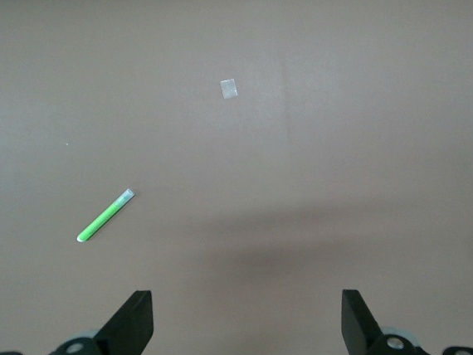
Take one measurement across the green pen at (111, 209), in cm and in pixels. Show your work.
Physical span ~ 13.3 cm
Edge pixels: (79, 240), (132, 190)
Apparent span = sqrt((132 - 79)**2 + (240 - 190)**2) = 73 px
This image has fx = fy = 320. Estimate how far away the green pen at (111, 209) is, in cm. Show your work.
Depth = focal length * physical span / apparent span = 320 * 13.3 / 73 = 58.3 cm
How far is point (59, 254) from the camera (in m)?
0.586
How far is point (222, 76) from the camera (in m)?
0.543
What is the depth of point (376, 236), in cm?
56.4
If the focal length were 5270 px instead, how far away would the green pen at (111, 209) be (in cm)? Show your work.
Depth = focal length * physical span / apparent span = 5270 * 13.3 / 73 = 960.2 cm
